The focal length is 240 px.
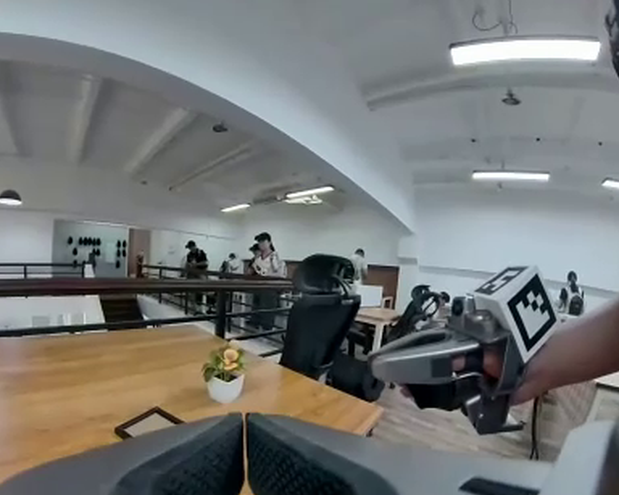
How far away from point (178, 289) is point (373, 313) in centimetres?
193.0

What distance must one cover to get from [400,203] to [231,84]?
139.45 inches

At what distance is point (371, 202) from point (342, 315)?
273.5 cm

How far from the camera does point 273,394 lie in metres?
0.57

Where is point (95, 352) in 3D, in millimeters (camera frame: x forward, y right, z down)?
(553, -701, 333)

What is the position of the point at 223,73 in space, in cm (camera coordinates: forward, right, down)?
(145.3, -49.8, -120.2)

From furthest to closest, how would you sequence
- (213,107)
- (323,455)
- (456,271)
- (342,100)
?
(456,271), (342,100), (213,107), (323,455)

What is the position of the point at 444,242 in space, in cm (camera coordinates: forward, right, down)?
(496.6, 272.7, -16.5)

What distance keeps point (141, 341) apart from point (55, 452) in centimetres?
64.7

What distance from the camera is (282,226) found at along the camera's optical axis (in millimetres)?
5980

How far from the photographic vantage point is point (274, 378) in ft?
2.23

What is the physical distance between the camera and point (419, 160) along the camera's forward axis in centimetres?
458.5

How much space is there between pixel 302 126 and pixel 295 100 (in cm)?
24.5

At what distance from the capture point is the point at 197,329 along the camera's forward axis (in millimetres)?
1055

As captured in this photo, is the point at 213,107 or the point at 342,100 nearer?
the point at 213,107

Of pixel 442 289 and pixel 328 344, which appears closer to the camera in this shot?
pixel 328 344

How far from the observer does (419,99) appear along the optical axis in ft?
9.74

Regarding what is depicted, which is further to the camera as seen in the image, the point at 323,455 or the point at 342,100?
the point at 342,100

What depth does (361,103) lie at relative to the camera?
3302 mm

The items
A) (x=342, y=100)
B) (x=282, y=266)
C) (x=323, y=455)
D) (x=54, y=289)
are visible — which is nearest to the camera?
(x=323, y=455)

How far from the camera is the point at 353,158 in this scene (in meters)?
2.95

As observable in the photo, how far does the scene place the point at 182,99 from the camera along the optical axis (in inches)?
53.27

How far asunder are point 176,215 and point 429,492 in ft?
19.64
